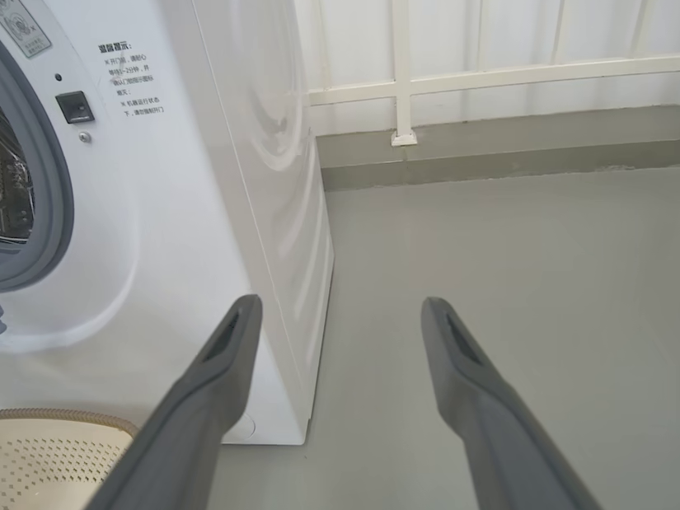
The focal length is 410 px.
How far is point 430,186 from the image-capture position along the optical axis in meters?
1.043

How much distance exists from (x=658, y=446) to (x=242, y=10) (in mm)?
647

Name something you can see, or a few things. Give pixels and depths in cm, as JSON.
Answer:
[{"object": "white railing", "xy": [543, 70], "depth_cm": 95.0}]

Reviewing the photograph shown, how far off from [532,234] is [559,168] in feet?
0.946

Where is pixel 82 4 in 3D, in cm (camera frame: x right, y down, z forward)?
(-15.3, -14.9, 22.7)

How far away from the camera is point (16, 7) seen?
0.245 metres

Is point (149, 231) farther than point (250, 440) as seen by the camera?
No

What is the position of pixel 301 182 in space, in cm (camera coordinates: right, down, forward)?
(-5.3, -10.0, 55.7)

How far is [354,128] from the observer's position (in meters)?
1.163

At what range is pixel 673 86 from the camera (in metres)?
1.083

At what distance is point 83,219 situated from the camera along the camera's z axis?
348 mm

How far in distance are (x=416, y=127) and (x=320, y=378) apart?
33.46 inches

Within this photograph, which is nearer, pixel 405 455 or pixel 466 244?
pixel 405 455

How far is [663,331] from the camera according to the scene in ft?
1.960

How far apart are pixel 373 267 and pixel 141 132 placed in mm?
587

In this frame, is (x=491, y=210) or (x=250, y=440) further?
(x=491, y=210)

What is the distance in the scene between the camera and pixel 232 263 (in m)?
0.340

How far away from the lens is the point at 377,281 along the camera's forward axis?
0.778m
